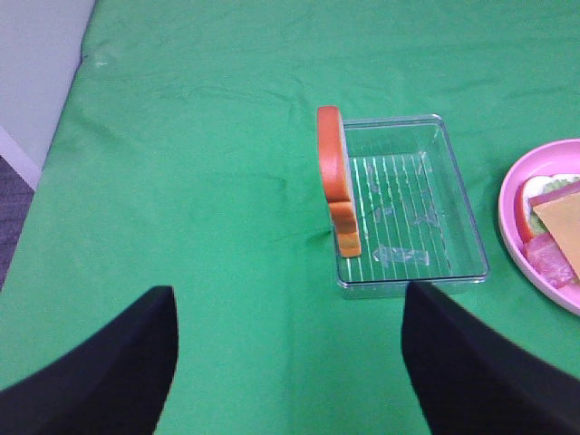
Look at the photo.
Looking at the image, is the slice located at [333, 156] situated on the gripper's left or right?
Answer: Right
Would the hand remain short of the slice located at [333, 156] following a 50 centimeters forward move along its axis?
Answer: No
